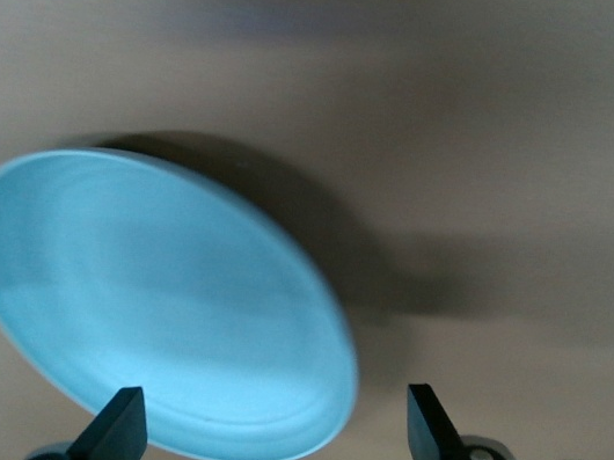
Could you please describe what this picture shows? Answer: A shallow, light blue oval-looking dish casts a shadow on a plain greyish-beige surface, with two dark gripper fingers at the bottom edge.
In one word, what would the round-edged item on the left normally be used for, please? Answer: Eating
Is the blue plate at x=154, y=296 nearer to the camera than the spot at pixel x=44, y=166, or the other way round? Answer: Of the spot at pixel x=44, y=166 and the blue plate at x=154, y=296, nearest the camera position is the spot at pixel x=44, y=166.
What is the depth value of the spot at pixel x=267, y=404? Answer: The distance between the lens and the spot at pixel x=267, y=404 is 0.247 metres.
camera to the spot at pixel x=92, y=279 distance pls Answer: Seen from the camera, the spot at pixel x=92, y=279 lies at a depth of 0.231 metres.
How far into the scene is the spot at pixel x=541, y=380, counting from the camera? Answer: In camera coordinates, the spot at pixel x=541, y=380 has a depth of 0.196 metres.
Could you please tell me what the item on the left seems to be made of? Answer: It seems to be made of plastic.
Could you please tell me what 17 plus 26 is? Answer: 17 plus 26 is 43.
